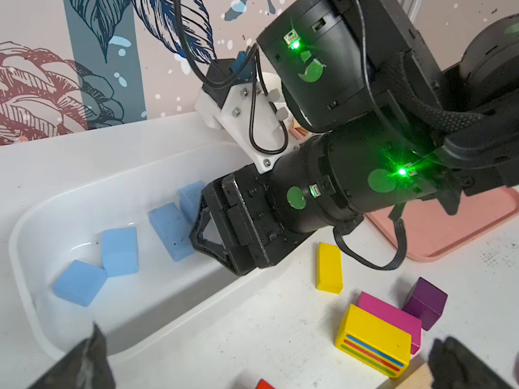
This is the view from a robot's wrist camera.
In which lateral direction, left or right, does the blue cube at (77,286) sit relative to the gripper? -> left
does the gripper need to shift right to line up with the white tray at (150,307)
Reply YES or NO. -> NO
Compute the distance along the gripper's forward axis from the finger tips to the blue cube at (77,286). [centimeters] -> 15.3 centimeters
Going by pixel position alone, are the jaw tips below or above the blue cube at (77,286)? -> below
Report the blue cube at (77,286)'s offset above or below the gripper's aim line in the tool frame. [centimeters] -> 13.4 centimeters down
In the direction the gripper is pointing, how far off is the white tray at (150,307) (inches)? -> 6.1 inches
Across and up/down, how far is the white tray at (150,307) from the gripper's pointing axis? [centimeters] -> 10.5 centimeters left, 15.9 centimeters down
